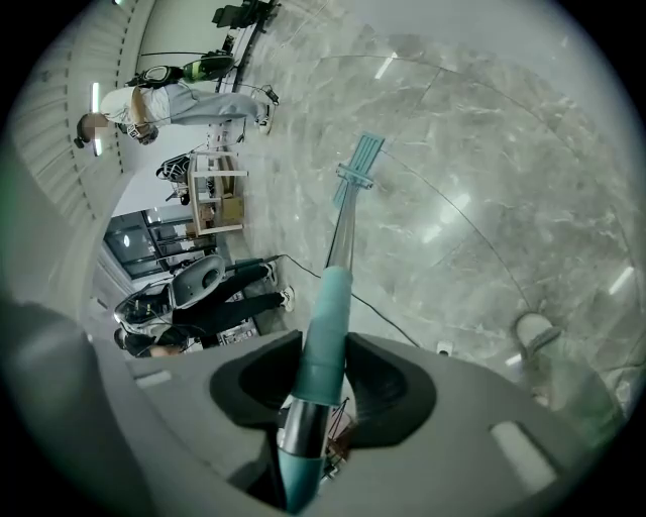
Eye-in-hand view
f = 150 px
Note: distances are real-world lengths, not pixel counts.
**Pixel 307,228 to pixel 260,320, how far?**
~135.9cm

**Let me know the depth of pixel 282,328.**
~167.8cm

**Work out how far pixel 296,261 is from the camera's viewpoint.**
~112.5cm

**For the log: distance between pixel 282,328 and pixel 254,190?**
~164.5cm

